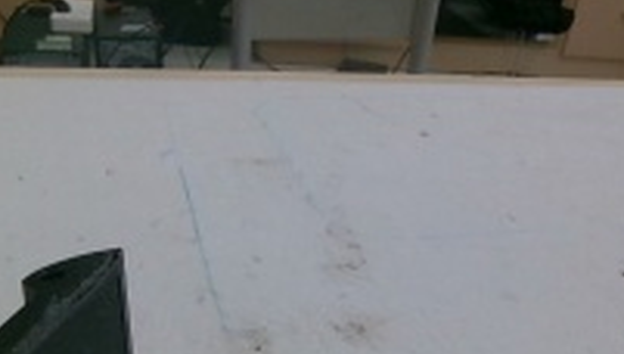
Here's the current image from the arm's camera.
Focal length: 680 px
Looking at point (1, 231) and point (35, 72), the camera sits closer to point (1, 231).
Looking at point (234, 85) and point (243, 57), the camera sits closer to point (234, 85).
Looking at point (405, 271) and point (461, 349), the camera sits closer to point (461, 349).
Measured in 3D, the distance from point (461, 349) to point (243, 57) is 177.1 centimetres.
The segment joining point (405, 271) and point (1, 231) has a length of 15.9 centimetres.
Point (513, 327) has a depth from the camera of 23.6 centimetres.
